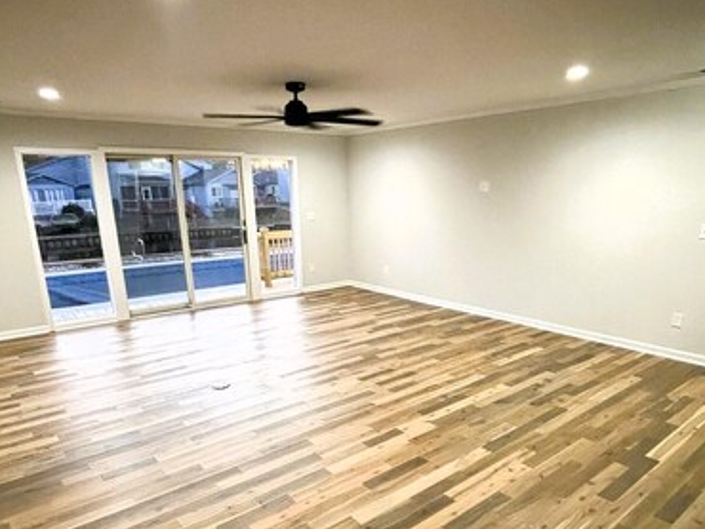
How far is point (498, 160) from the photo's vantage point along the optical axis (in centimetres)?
594

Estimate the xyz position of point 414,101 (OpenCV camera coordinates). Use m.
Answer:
(0.66, -1.64, 5.25)

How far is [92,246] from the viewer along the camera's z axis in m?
9.51

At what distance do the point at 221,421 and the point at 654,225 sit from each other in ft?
14.3

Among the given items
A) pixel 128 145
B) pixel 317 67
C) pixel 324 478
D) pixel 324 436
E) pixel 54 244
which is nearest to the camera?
pixel 324 478

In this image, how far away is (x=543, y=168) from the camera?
5480 mm

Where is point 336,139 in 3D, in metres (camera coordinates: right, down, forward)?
(-0.25, -1.91, 8.01)

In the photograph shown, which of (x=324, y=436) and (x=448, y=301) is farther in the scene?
(x=448, y=301)

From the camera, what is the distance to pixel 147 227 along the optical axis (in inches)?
377

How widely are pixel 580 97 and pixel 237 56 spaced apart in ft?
11.4

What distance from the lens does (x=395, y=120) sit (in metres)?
6.66

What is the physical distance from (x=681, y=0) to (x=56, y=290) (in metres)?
10.3

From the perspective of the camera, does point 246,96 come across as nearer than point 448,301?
Yes

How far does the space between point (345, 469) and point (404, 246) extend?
192 inches

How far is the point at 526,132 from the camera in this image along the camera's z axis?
5.63 metres

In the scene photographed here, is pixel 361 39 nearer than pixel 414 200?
Yes

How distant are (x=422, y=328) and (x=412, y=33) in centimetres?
354

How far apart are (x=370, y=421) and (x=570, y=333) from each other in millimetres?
3125

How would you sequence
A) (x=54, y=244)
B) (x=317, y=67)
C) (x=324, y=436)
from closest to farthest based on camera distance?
1. (x=324, y=436)
2. (x=317, y=67)
3. (x=54, y=244)

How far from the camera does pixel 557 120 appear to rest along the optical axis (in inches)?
210

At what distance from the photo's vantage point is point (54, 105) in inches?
207

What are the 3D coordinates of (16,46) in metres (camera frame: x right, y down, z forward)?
(-2.05, -1.28, 3.15)

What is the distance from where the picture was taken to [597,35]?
3.03m
